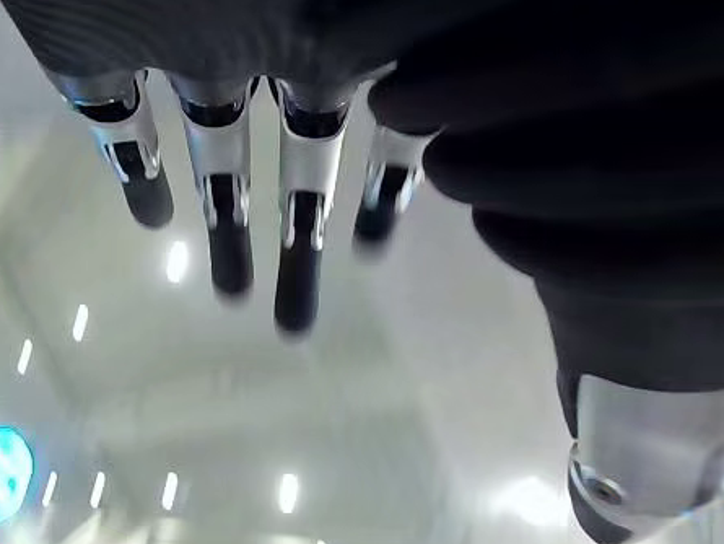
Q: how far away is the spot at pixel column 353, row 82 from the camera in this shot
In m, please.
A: Its depth is about 0.073m.
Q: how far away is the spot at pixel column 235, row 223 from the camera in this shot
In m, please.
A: Its depth is about 0.159m.
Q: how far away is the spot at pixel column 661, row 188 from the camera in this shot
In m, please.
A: Its depth is about 0.080m.
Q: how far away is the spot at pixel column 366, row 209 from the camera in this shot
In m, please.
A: Its depth is about 0.172m.
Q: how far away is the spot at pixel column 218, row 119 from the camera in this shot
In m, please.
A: Its depth is about 0.127m.
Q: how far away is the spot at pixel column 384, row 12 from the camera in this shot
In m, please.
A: Its depth is about 0.061m.
